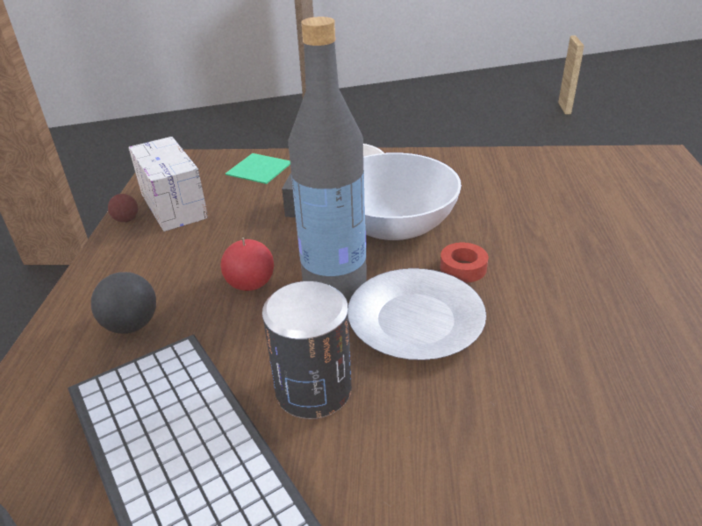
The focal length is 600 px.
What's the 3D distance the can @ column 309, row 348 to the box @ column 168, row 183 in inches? 15.6
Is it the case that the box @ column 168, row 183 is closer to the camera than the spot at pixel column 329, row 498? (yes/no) No
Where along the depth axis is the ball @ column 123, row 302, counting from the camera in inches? 24.5
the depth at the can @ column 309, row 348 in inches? 19.8
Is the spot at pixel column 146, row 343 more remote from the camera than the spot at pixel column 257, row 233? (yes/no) No
